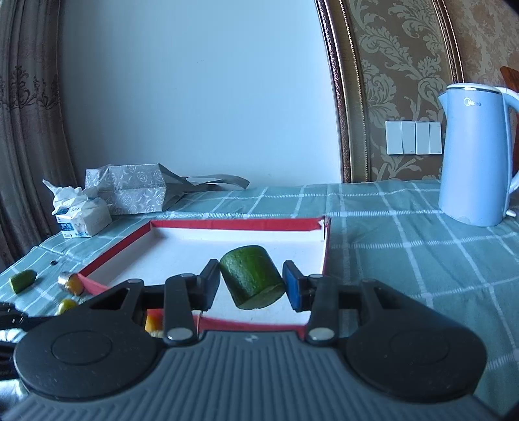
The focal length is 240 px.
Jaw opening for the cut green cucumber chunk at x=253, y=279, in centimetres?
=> 2.9
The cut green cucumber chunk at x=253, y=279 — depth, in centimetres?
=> 12.1
